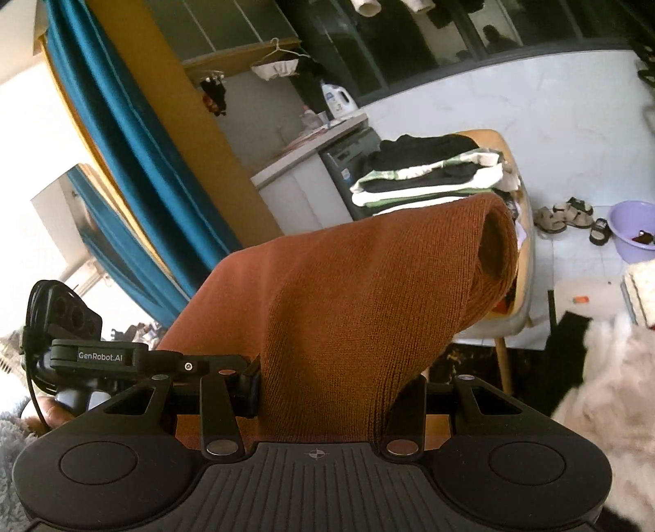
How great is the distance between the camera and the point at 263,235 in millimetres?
1477

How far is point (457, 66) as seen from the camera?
1405 millimetres

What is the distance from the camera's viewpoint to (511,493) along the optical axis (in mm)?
39

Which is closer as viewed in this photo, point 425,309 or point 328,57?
point 425,309

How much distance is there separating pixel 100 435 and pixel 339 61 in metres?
2.488

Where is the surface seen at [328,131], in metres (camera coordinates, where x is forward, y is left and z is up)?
(1.861, -0.099, 1.033)

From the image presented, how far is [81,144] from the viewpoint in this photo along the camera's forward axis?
117.5 centimetres

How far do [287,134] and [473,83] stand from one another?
4.602 feet

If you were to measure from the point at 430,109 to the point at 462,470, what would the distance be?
2.195 metres

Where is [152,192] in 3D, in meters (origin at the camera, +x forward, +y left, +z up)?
(1.077, 0.648, 0.380)

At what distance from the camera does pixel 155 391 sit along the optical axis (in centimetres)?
7.5

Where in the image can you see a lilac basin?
[635, 233]

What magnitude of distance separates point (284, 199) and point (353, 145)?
0.685 metres

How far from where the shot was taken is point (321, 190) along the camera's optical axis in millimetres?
1845

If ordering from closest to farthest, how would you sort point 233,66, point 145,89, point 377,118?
point 145,89 < point 233,66 < point 377,118

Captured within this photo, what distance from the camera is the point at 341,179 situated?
1.866 metres

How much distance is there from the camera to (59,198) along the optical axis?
73.21 inches

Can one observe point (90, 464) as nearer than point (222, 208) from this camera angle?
Yes
